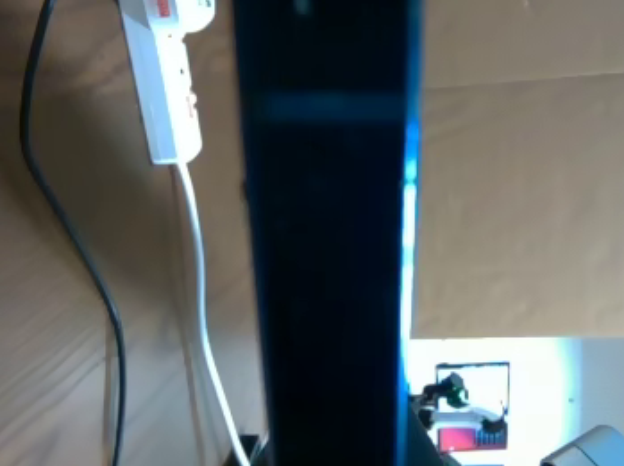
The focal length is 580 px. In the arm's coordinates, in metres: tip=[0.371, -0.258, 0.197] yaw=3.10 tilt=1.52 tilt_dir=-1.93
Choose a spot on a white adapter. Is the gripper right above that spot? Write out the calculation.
White adapter: at (165, 0)
Where the gripper would land: left of the picture
Error right in the picture ≈ 0.067 m
Error up in the picture ≈ 0.362 m
Picture right, in the arm's axes = (cos(yaw), sin(yaw)) = (cos(3.10), sin(3.10)) = (-0.999, 0.042)
Picture up, in the arm's axes = (-sin(yaw), cos(yaw)) = (-0.042, -0.999)
Move = error right · picture right + error up · picture up = 0.067 · (-0.999, 0.042) + 0.362 · (-0.042, -0.999) = (-0.082, -0.359) m
New position = tip + move = (0.371, -0.258) + (-0.082, -0.359) = (0.289, -0.617) m
Distance to move = √((-0.082)² + (-0.359)²) = 0.368 m
Lined up (within 0.02 m)? 0.368 ≥ 0.02, so no
